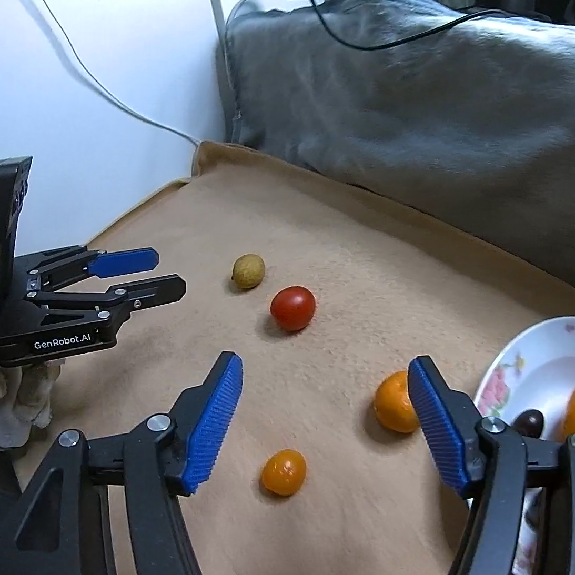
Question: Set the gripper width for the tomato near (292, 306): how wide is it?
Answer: Roughly 3.3 centimetres.

